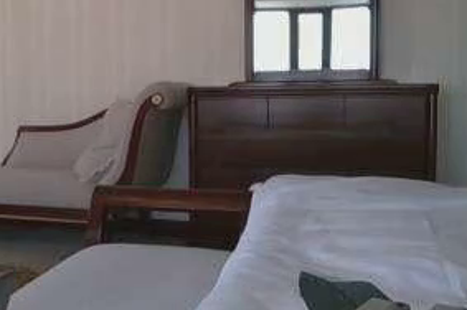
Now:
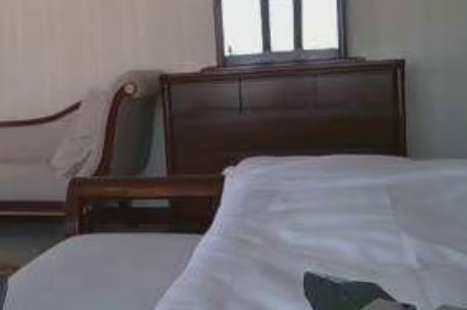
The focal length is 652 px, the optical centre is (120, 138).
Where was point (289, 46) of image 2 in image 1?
[318, 66]
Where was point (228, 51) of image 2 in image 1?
[257, 68]
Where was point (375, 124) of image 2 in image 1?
[405, 147]
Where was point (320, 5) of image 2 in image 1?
[353, 26]
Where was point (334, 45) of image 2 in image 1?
[365, 66]
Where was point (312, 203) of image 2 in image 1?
[347, 225]
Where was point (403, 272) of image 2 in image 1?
[449, 302]
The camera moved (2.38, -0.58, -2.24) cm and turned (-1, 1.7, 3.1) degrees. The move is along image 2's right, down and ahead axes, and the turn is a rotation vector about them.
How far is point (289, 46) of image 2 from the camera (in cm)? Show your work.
In image 1: (318, 66)
Lens distortion: small
Corrected for the turn = (318, 66) rotated by (1, -1.7, -3.1) degrees = (293, 45)
Disparity in x = 293 - 289 = 4 px, too small to triangulate
Depth ≈ 354.9 cm
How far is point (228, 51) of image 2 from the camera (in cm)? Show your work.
In image 1: (257, 68)
Lens distortion: small
Corrected for the turn = (257, 68) rotated by (1, -1.7, -3.1) degrees = (233, 50)
Disparity in x = 233 - 228 = 5 px, too small to triangulate
Depth ≈ 363.5 cm
